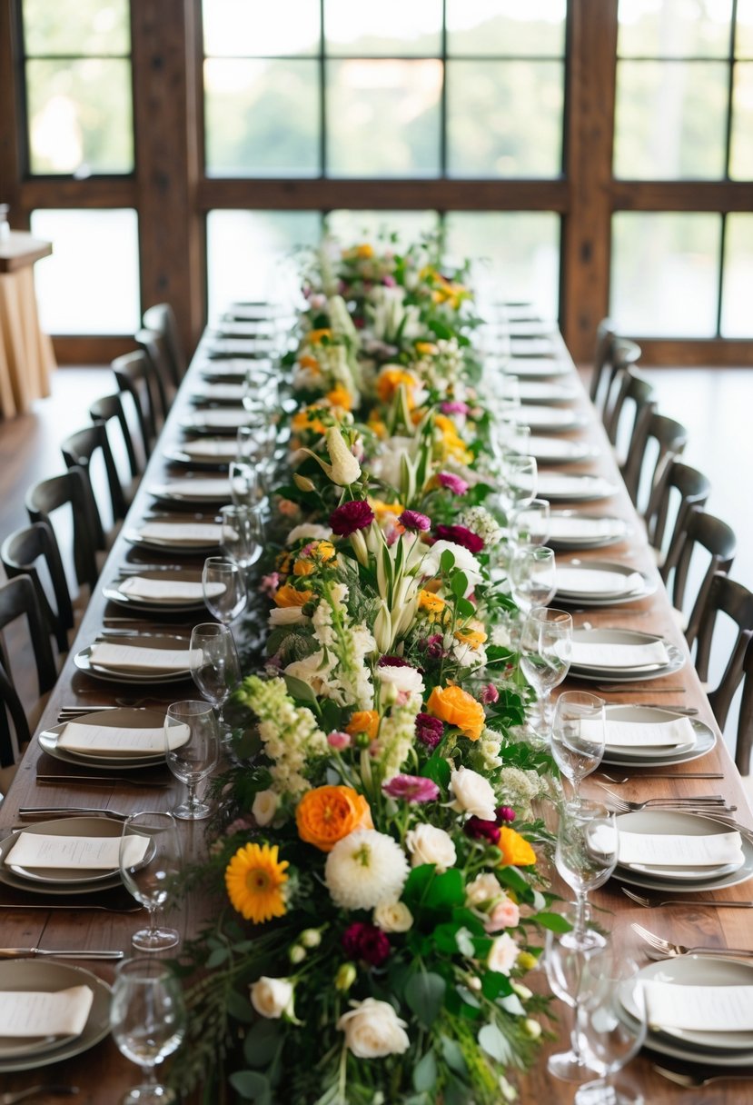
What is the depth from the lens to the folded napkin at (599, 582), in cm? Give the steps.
Opposite edges: (555, 578), (644, 583)
Actual size across the line of sight: about 20.2 cm
Apparent size = sqrt((644 - 555)^2 + (583 - 578)^2) = 89 px
Focal length: about 1410 px
Depth = focal length * actual size / apparent size = 1410 * 20.2 / 89 = 320.0 cm
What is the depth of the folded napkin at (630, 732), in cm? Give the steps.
Opposite edges: (578, 735), (694, 731)
Actual size across the line of sight: about 20.2 cm
Apparent size = sqrt((694 - 578)^2 + (735 - 731)^2) = 116 px
Depth = focal length * actual size / apparent size = 1410 * 20.2 / 116 = 245.5 cm
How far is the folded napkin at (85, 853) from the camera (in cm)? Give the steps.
Opposite edges: (10, 850), (146, 853)
Actual size across the line of sight: about 19.9 cm
Apparent size = sqrt((146 - 10)^2 + (853 - 850)^2) = 136 px
Depth = focal length * actual size / apparent size = 1410 * 19.9 / 136 = 206.3 cm
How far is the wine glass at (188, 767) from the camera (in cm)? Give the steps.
Opposite edges: (190, 700), (195, 820)
Actual size across the line of sight: about 16.9 cm
Apparent size = sqrt((195 - 190)^2 + (820 - 700)^2) = 120 px
Depth = focal length * actual size / apparent size = 1410 * 16.9 / 120 = 198.6 cm
